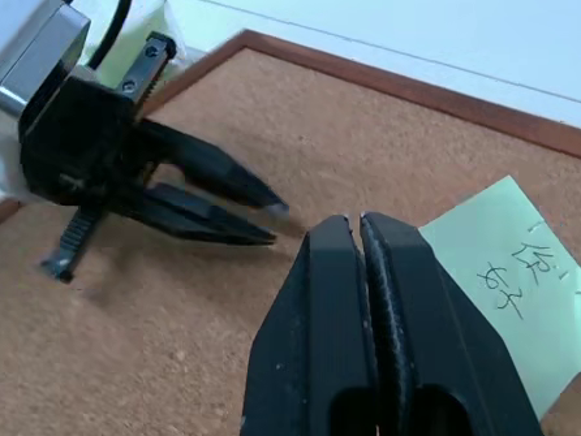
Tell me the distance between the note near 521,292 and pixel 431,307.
14.0 cm
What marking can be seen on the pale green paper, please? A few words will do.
Dark handwritten characters
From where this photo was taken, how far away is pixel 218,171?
22.4 cm
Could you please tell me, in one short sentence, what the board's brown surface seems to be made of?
It seems to be made of cork.
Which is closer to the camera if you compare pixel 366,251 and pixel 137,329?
Pixel 366,251
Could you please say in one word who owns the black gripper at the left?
Unknown
